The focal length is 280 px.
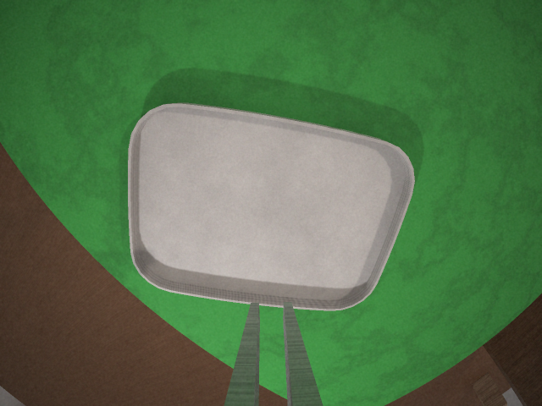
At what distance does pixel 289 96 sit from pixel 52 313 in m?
1.86

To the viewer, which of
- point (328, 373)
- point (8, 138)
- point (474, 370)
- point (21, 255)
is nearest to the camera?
point (8, 138)

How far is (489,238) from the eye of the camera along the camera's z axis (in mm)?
242

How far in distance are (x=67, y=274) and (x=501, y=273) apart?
5.293 ft

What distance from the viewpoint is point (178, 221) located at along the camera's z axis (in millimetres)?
214

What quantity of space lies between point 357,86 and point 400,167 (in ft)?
0.24

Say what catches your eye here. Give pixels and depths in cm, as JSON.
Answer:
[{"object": "tray", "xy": [262, 206], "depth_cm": 21.2}]

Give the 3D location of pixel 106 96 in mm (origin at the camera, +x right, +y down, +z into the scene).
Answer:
(-124, -80, 176)

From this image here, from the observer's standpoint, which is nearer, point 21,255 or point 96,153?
point 96,153

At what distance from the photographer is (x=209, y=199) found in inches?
8.19

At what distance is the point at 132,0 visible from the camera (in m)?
0.15

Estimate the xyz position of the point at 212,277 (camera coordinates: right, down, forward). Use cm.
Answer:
(-5.1, 6.5, 23.6)

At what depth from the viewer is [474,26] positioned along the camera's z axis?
16.2cm

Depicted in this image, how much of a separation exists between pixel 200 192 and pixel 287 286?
11.3 cm

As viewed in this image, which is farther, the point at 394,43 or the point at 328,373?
the point at 328,373

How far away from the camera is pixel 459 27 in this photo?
0.16 meters

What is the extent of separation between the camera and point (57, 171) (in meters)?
0.20

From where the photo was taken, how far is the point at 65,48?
15.7cm
